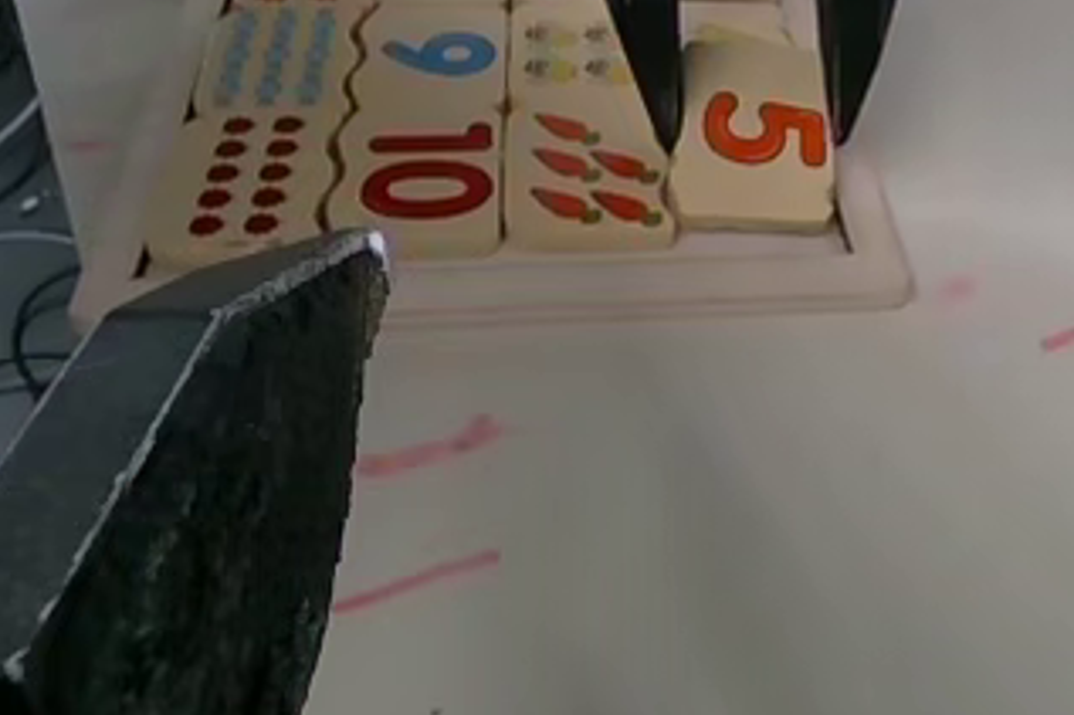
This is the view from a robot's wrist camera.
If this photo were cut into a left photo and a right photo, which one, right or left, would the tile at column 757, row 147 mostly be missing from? Left.
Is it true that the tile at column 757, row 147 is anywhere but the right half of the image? No.
